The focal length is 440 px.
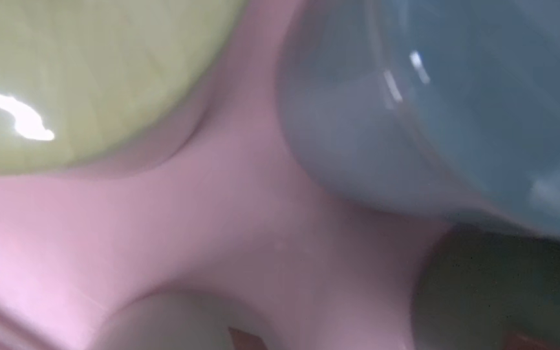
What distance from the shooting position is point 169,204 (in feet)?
0.478

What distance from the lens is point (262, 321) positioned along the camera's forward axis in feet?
0.492

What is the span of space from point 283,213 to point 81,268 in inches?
2.86

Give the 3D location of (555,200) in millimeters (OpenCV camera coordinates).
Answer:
(39, 4, 74)

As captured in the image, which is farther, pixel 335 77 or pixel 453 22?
pixel 335 77

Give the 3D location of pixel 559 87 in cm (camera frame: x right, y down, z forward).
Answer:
(3.5, -1.0, 7.0)

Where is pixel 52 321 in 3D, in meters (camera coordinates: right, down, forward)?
(-0.080, 0.048, 0.136)

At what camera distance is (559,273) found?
0.110m

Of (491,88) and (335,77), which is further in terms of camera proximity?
(335,77)

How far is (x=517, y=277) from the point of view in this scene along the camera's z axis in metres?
0.120

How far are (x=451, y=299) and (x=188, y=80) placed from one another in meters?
0.110

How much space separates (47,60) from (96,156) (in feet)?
0.046

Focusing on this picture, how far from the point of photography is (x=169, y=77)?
2.43 inches

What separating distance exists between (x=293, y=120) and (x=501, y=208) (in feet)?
0.223

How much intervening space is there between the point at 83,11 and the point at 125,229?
100mm

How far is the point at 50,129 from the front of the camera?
5.7 cm

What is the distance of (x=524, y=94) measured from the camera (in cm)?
7.0

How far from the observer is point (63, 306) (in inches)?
5.40

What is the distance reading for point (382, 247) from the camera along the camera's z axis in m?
0.160
